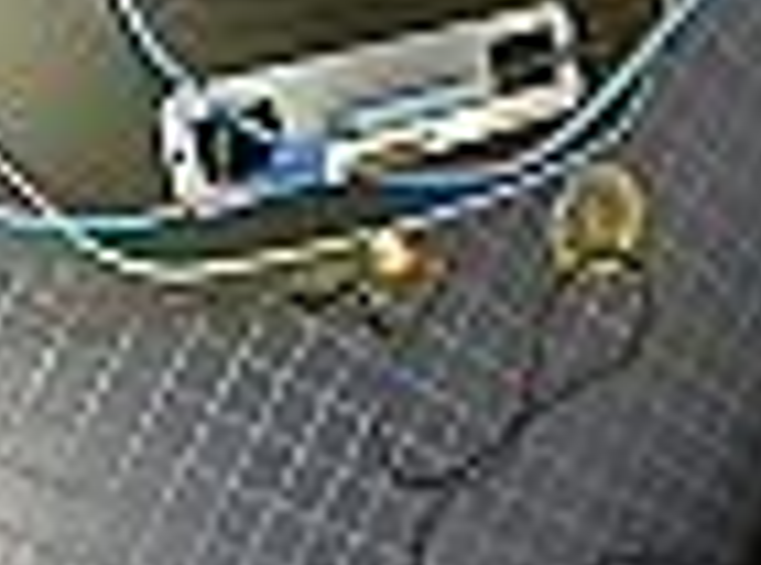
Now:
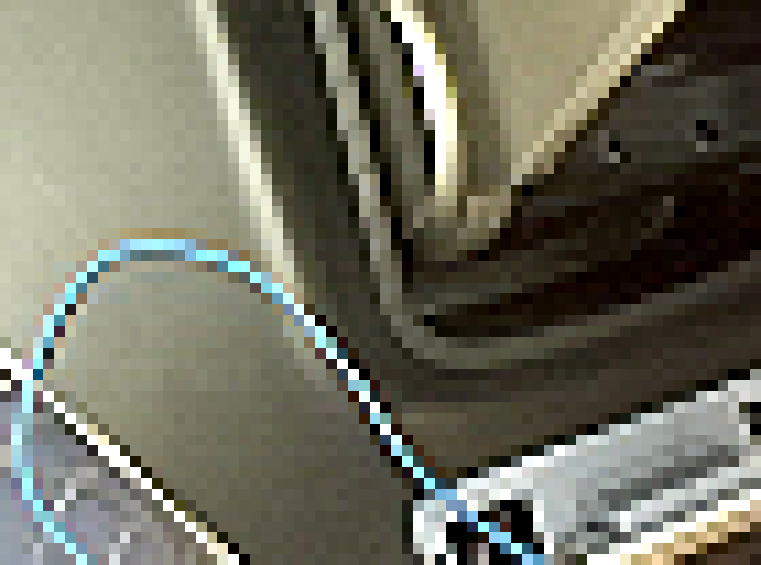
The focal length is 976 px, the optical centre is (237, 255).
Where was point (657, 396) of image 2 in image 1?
[408, 21]
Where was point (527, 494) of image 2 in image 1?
[275, 101]
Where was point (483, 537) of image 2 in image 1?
[227, 127]
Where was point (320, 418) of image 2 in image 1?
[68, 0]
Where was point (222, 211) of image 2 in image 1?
out of view
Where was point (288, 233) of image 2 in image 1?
out of view
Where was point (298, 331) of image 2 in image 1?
out of view
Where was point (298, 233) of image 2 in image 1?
out of view
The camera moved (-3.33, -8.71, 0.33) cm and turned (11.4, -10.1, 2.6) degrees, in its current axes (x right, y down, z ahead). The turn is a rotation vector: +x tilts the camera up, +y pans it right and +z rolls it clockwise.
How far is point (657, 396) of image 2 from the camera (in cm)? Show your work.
Same point in image 1: (408, 21)
Lens distortion: small
Corrected for the turn = (408, 21) rotated by (-11.4, 10.1, -2.6) degrees = (579, 202)
Parallax in y = 202 - 396 = -194 px
Pixels from centre = 202 - 255 = -53 px
Depth = (focal length * move down - pixels from centre * move ahead) / parallax = (976 * (-8.71) - (-53) * 0.33) / (-194) = (-8500.96 - (-17.49)) / (-194) = -8483.47 / (-194) = 43.7 cm
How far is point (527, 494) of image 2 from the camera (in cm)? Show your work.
Same point in image 1: (275, 101)
Lens distortion: small
Corrected for the turn = (275, 101) rotated by (-11.4, 10.1, -2.6) degrees = (447, 290)
Parallax in y = 290 - 494 = -204 px
Pixels from centre = 290 - 255 = 35 px
Depth = (focal length * move down - pixels from centre * move ahead) / parallax = (976 * (-8.71) - 35 * 0.33) / (-204) = (-8500.96 - 11.55) / (-204) = -8512.51 / (-204) = 41.7 cm
